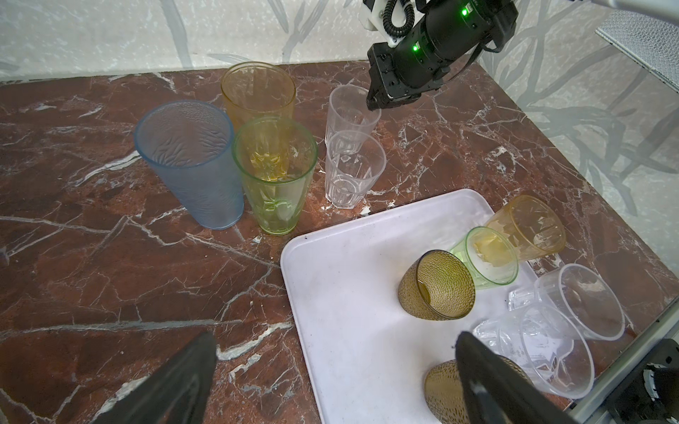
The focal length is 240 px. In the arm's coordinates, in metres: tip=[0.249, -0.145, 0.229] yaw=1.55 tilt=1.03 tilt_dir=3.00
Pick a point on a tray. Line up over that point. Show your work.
Tray: pixel (373, 349)
Spot straight below the gripper: (299, 359)
Offset right in the image ≈ 0.092 m
Offset up in the image ≈ 0.011 m
Image right, in the arm's axes = (cos(yaw), sin(yaw)) = (cos(1.55), sin(1.55)) = (0.021, 1.000)
Image up, in the arm's axes = (-sin(yaw), cos(yaw)) = (-1.000, 0.021)
Move = offset right × image right + offset up × image up = 0.092 × (0.021, 1.000) + 0.011 × (-1.000, 0.021) = (-0.009, 0.092) m
Target = tip + move = (0.249, -0.145) + (-0.009, 0.092) = (0.240, -0.053) m
Distance to move = √((-0.009)² + 0.092²) = 0.092 m
Lined up before moving (within 0.02 m)? 0.092 ≥ 0.02, so no
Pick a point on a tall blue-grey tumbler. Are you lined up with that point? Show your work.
Tall blue-grey tumbler: pixel (201, 122)
Spot straight below the gripper: (299, 359)
Offset right in the image ≈ -0.132 m
Offset up in the image ≈ 0.207 m
Image right, in the arm's axes = (cos(yaw), sin(yaw)) = (cos(1.55), sin(1.55)) = (0.021, 1.000)
Image up, in the arm's axes = (-sin(yaw), cos(yaw)) = (-1.000, 0.021)
Move = offset right × image right + offset up × image up = -0.132 × (0.021, 1.000) + 0.207 × (-1.000, 0.021) = (-0.210, -0.128) m
Target = tip + move = (0.249, -0.145) + (-0.210, -0.128) = (0.039, -0.273) m
Distance to move = √((-0.210)² + (-0.128)²) = 0.246 m
Lined up (within 0.02 m)? 0.246 ≥ 0.02, so no
